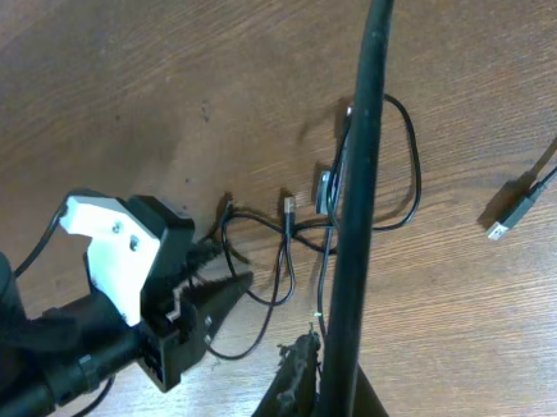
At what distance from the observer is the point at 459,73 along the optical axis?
0.270 meters

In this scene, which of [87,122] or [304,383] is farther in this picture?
[87,122]

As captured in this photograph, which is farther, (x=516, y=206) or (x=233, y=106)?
(x=233, y=106)

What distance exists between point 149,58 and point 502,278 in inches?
13.40

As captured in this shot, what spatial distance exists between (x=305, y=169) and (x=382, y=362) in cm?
17.3

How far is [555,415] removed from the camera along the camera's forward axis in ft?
0.950

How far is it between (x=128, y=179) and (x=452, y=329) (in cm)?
31.9

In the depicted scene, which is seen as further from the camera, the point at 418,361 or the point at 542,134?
the point at 418,361

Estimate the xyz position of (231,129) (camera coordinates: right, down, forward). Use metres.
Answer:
(-0.038, -0.066, 0.354)

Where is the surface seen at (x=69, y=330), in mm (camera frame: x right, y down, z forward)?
(-125, 74, 267)

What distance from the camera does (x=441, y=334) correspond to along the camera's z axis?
31.4cm

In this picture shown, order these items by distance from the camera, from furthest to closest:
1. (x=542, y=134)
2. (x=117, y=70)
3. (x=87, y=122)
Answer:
(x=87, y=122) → (x=117, y=70) → (x=542, y=134)

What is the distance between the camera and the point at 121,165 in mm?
414

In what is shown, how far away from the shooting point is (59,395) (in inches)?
10.05

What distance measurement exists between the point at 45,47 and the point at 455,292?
43.4cm

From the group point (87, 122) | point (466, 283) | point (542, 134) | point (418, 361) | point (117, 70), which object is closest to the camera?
point (542, 134)

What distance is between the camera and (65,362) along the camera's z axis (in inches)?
10.11

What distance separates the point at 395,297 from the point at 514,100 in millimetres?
169

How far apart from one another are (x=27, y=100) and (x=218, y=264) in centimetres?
26.1

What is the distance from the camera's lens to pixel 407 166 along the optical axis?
0.298 metres

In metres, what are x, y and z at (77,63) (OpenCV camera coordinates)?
(-0.186, -0.136, 0.409)

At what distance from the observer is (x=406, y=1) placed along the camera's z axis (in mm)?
274

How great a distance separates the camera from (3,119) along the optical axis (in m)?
0.468
